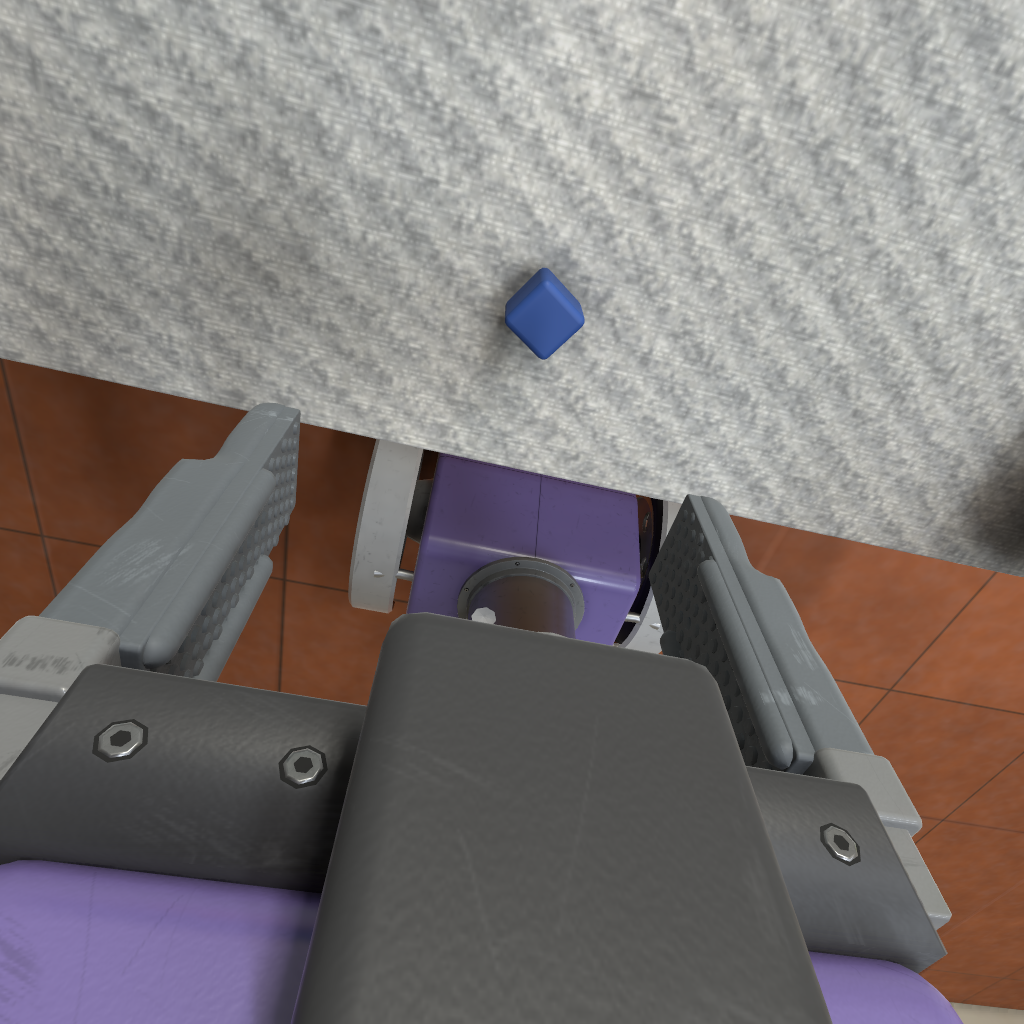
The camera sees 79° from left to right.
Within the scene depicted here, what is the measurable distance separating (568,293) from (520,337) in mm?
27

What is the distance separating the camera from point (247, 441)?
12.7 centimetres

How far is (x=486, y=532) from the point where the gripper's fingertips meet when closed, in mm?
783

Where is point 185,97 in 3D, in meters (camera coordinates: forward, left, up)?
(0.221, 0.116, 0.147)

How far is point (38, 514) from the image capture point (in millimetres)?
1333

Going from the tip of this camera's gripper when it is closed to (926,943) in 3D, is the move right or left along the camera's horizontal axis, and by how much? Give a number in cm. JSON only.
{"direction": "right", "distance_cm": 4.9}

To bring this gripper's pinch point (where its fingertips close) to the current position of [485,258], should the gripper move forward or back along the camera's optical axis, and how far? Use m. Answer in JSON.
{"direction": "forward", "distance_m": 0.093}

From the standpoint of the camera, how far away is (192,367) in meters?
0.278

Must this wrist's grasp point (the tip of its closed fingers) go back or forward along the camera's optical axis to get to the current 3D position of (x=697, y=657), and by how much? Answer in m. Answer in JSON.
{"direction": "back", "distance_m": 0.025}

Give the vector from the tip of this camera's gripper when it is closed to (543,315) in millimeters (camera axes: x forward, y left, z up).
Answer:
(82, -18, 72)

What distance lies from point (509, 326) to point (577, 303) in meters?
0.031

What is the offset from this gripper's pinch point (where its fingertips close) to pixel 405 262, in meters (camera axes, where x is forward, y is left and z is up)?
(0.094, 0.037, 0.098)

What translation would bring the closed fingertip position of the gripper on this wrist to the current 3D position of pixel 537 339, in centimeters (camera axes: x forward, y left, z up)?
(8.7, -1.6, 6.5)

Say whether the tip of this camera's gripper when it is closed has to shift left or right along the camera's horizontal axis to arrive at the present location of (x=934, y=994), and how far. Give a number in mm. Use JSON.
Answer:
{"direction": "right", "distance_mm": 47}

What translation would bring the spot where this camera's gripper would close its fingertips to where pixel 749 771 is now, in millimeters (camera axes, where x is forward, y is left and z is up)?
(-81, -35, -36)

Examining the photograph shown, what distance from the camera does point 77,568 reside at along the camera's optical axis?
1.418 metres

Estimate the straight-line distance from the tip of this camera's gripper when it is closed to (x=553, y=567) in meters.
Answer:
0.767

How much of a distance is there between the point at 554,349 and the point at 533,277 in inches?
1.19

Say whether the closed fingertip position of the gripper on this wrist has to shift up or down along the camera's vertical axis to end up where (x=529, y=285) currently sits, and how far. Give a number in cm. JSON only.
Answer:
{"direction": "up", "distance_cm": 8.6}

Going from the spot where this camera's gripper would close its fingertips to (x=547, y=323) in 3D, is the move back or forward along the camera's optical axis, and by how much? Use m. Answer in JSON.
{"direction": "forward", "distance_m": 0.084}
